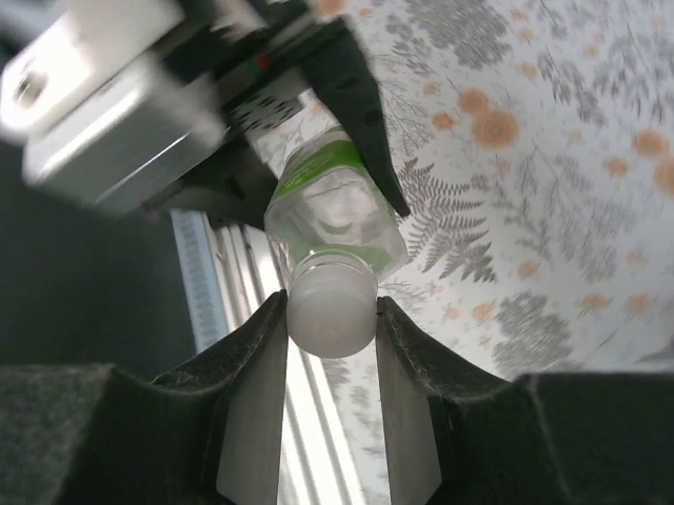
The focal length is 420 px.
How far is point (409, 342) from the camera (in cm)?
9.7
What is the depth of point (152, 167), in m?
0.102
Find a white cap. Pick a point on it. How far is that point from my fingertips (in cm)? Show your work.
Where the fingertips would meet: pixel (334, 304), depth ≈ 14.9 cm
White cap: pixel (331, 315), depth ≈ 13.7 cm
Forward = object depth - fingertip depth = 13.7 - 14.9 = -1.2 cm
Right of the fingertips ≈ -0.1 cm
Down from the fingertips ≈ 0.2 cm
Total distance = sqrt(forward^2 + right^2 + down^2) = sqrt((-1.2)^2 + (-0.1)^2 + 0.2^2) = 1.2 cm
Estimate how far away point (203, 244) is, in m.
0.490
